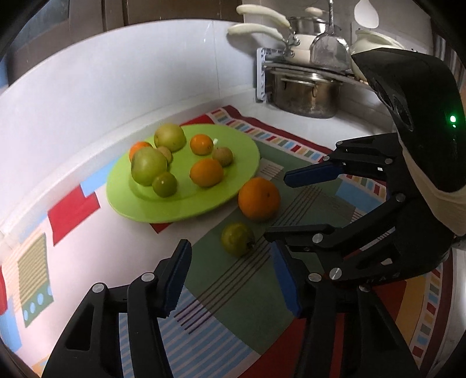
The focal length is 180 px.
the small green fruit aperture needed ... 1.1 inches
shallower of the steel pot and the small green fruit ... the small green fruit
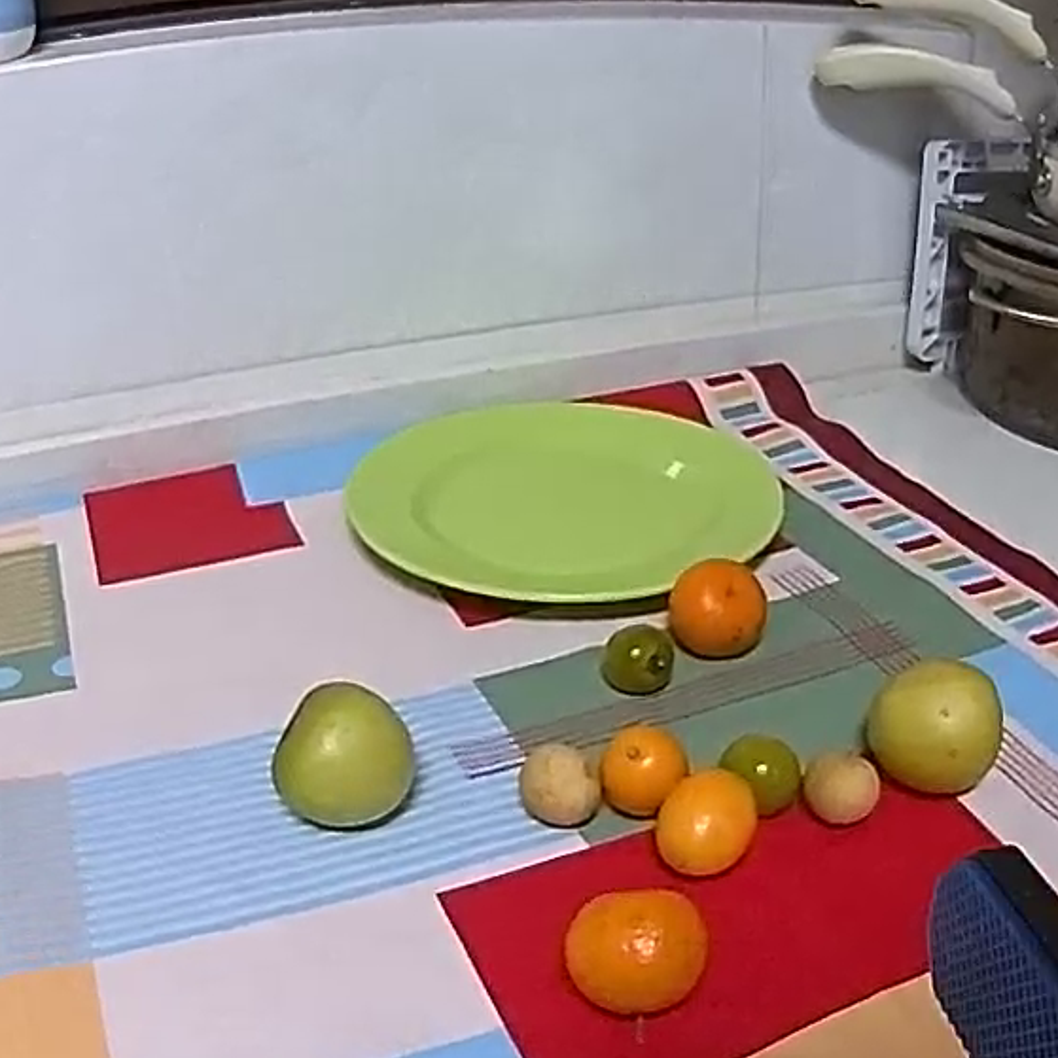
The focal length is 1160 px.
the green pear aperture needed ... 1.8 inches
shallower of the green plate and the green pear ... the green pear
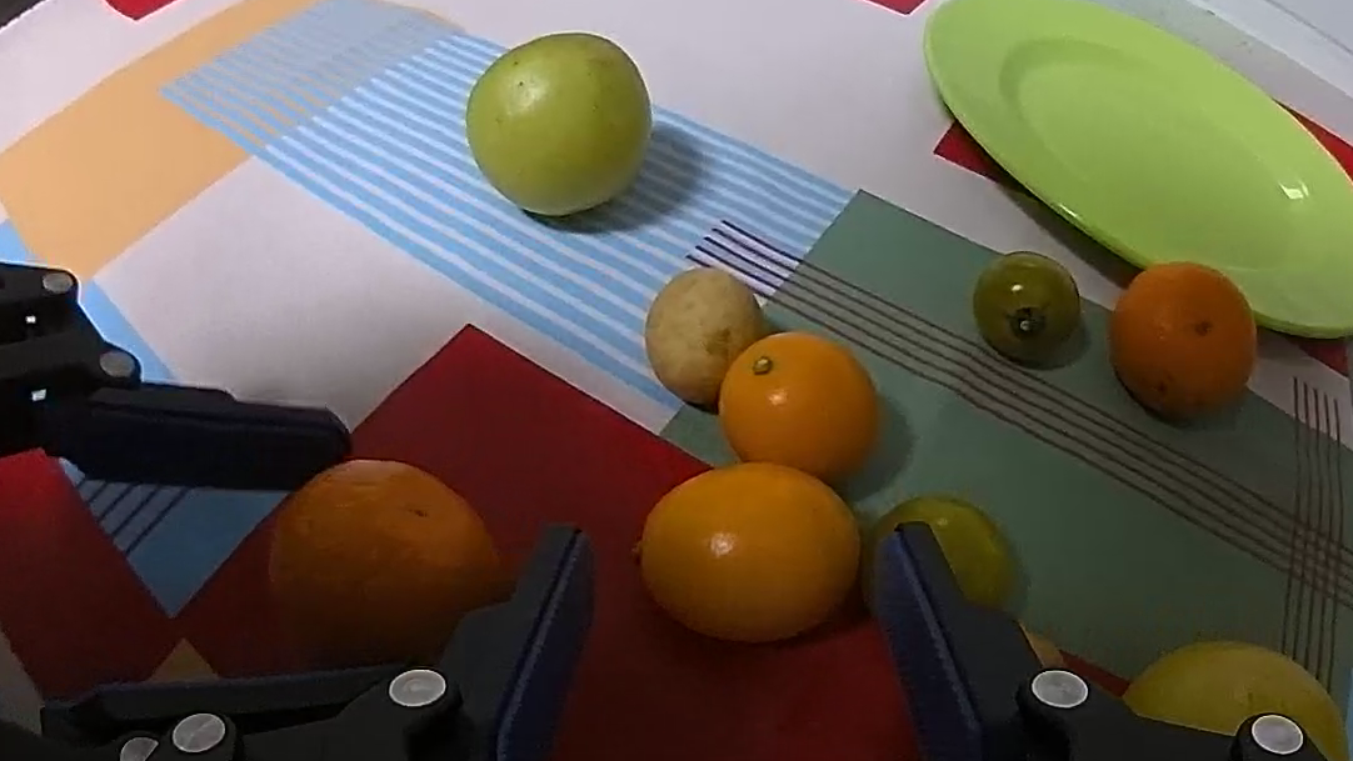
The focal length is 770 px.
shallower of the smooth orange and the large green fruit @ (557, 125) ... the smooth orange
